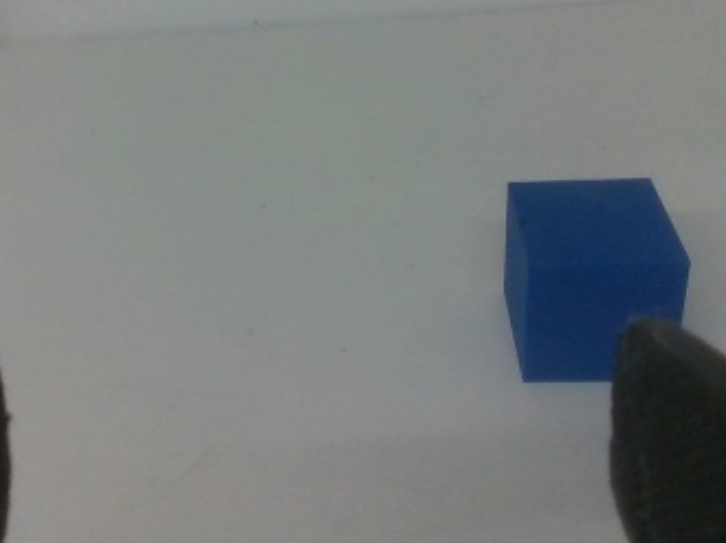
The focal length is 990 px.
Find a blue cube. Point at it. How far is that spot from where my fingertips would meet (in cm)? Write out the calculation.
Where the fingertips would meet: at (327, 390), depth ≈ 11.9 cm
Blue cube: at (597, 256), depth ≈ 31.1 cm
Forward = object depth − fingertip depth = 31.1 − 11.9 = 19.2 cm
Right of the fingertips ≈ 9.0 cm
Down from the fingertips ≈ 0.4 cm
Straight-line distance = √(forward² + right² + down²) = √(19.2² + 9.0² + 0.4²) = 21.2 cm
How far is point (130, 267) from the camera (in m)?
0.42
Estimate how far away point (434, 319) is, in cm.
37.2
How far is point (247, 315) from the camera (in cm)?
38.5
